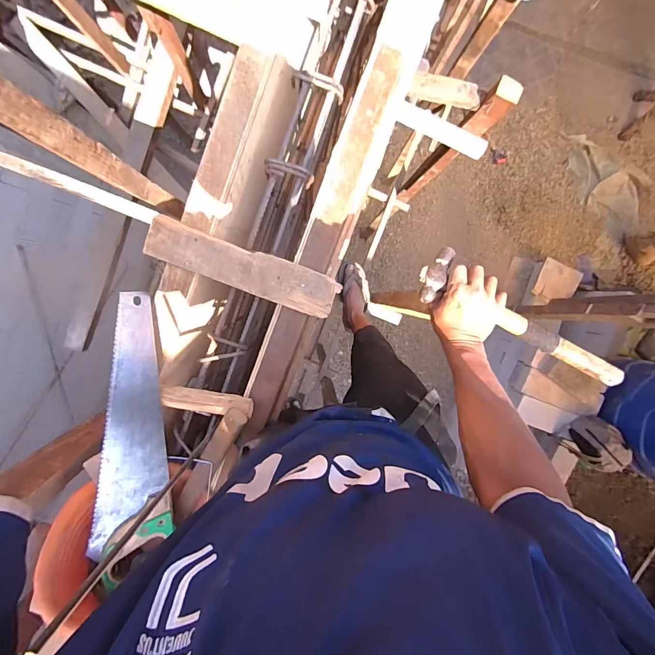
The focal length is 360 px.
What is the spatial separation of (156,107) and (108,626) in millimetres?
2279

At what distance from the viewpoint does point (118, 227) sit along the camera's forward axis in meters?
2.04

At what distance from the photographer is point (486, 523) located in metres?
0.23

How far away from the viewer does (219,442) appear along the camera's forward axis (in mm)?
625

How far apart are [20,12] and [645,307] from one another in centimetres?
342.8

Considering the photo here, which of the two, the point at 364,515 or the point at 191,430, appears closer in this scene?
the point at 364,515

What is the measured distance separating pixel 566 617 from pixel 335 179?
62.7 centimetres

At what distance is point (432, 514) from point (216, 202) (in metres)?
0.61

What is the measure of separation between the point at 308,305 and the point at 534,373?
7.807 ft

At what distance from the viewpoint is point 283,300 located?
2.146ft

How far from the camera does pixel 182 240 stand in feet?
2.13

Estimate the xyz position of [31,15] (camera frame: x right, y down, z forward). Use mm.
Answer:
(-1454, -1533, 1793)

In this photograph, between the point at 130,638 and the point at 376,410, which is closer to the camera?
the point at 130,638

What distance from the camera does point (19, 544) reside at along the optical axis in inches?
9.74

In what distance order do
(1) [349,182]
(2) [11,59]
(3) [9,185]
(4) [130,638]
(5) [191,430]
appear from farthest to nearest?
(3) [9,185], (2) [11,59], (5) [191,430], (1) [349,182], (4) [130,638]

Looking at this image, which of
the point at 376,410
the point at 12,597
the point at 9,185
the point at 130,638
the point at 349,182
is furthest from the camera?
the point at 9,185

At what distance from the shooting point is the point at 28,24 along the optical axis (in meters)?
1.85

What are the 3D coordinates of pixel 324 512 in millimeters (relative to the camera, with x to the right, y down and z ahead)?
(-2, 135, 258)

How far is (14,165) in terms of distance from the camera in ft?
3.21

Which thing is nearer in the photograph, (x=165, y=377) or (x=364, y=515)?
(x=364, y=515)

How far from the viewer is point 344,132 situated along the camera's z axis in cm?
64.5

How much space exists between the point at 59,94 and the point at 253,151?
2.03 meters

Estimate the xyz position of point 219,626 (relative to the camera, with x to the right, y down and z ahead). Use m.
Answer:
(-0.055, 0.153, 0.181)
